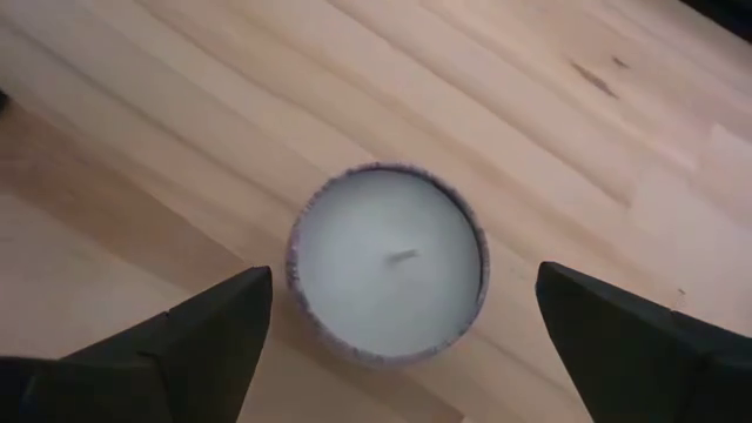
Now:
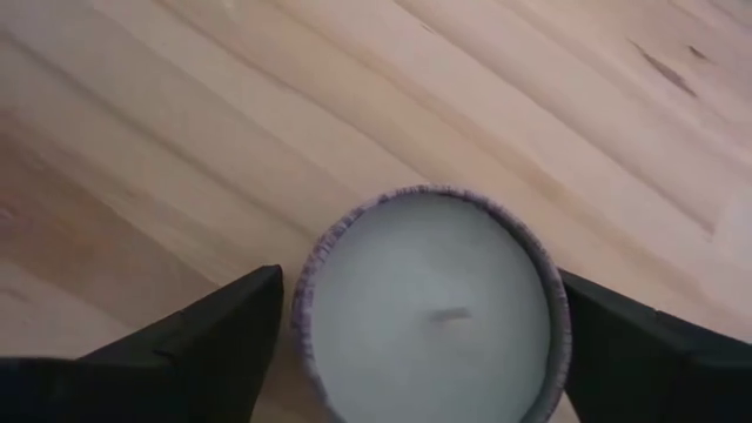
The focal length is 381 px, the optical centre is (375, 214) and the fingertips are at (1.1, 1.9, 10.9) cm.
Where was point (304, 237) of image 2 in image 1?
[295, 211]
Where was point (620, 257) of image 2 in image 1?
[552, 228]
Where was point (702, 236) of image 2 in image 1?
[619, 210]
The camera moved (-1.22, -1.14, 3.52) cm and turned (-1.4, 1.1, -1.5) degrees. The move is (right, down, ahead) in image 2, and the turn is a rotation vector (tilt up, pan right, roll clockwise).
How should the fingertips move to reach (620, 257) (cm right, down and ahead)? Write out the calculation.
Same point in image 1: (552, 228)
Lens distortion: small
Without the rotation = (552, 228) rotated by (1.4, -1.1, 1.5) degrees = (543, 223)
Shift in x = 543 - 620 = -77 px
Pixels from centre = 543 - 375 = 168 px
Depth = (focal length · move right - pixels from centre · move ahead) / shift = (381 · (-1.22) - 168 · 3.52) / (-77) = (-464.82 - 591.36) / (-77) = -1056.18 / (-77) = 13.7 cm
Right of the camera = (x - centre x) · depth / focal length = (620 - 375) · 13.7 / 381 = 8.8 cm
Down from the camera = (y - centre y) · depth / focal length = (257 - 214) · 13.7 / 381 = 1.5 cm
Offset = (right, down, depth) - fingertips = (8.8, 1.5, 13.7) - (1.1, 1.9, 10.9) = (7.7, -0.4, 2.8) cm
Would closing now pinch that exact spot? no
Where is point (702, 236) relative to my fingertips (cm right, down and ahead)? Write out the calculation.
Same point in image 1: (619, 210)
Lens distortion: small
Without the rotation = (619, 210) rotated by (1.4, -1.1, 1.5) degrees = (609, 207)
Shift in x = 609 - 702 = -93 px
Pixels from centre = 609 - 375 = 234 px
Depth = (focal length · move right - pixels from centre · move ahead) / shift = (381 · (-1.22) - 234 · 3.52) / (-93) = (-464.82 - 823.68) / (-93) = -1288.5 / (-93) = 13.9 cm
Right of the camera ≈ 12.1 cm
Down from the camera ≈ 0.8 cm
Offset = (right, down, depth) - fingertips = (12.1, 0.8, 13.9) - (1.1, 1.9, 10.9) = (11.0, -1.1, 3.0) cm
Would closing now pinch that exact spot? no
